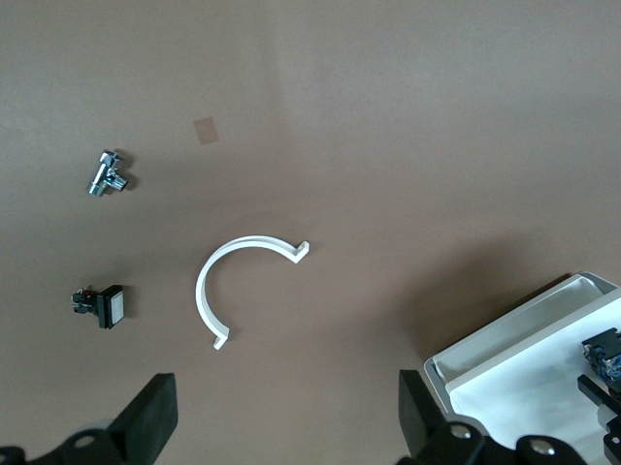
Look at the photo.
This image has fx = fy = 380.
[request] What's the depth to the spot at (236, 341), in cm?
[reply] 54.6 cm.
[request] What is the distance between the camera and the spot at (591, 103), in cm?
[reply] 47.8 cm.
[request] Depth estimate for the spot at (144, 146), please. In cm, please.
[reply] 45.5 cm.
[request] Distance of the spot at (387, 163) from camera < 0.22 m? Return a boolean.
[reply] False
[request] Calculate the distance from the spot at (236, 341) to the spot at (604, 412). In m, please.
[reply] 0.460 m.
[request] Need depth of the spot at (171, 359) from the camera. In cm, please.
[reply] 54.7 cm.
